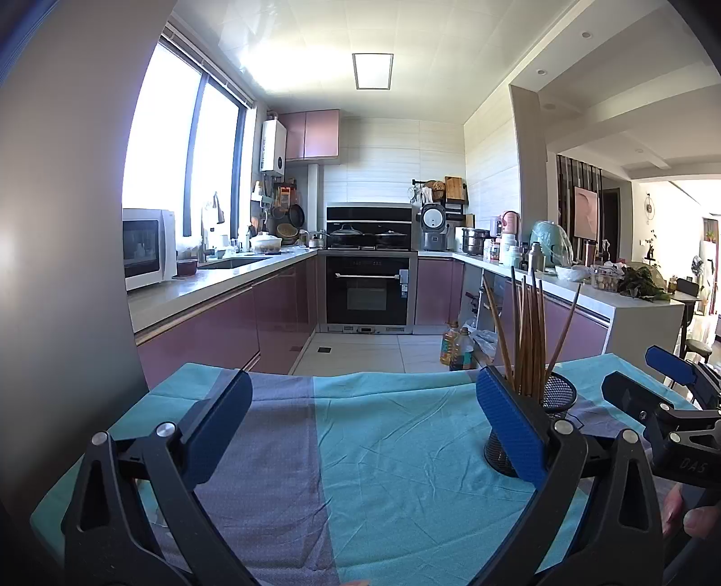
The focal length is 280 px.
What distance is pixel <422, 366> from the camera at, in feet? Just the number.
6.7
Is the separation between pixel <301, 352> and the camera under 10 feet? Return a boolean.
True
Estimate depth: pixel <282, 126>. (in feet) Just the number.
8.0
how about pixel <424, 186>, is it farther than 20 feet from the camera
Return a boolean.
False
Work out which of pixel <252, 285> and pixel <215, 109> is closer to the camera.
pixel <252, 285>
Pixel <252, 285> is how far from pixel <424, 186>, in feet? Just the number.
7.8
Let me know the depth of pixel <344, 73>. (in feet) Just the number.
5.9
